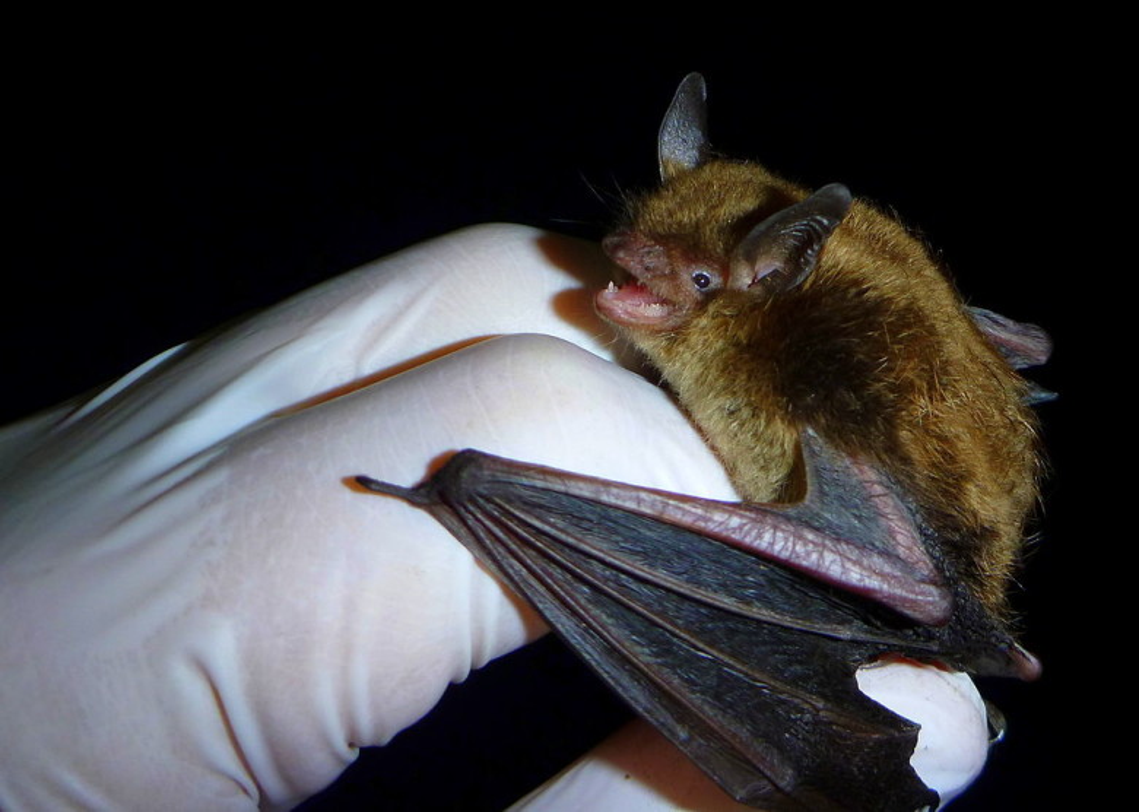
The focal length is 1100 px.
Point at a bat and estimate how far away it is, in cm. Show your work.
Location: (812, 472)
Edge pixels: (701, 81), (771, 805)
Span in the image = sqrt((771 - 701)^2 + (805 - 81)^2) = 727 px
True span ≈ 5.3 cm
Depth = focal length * true span / span in the image = 1100 * 5.3 / 727 = 8.0 cm
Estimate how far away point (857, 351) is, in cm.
8.1
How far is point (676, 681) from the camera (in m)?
0.078
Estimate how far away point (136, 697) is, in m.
0.078
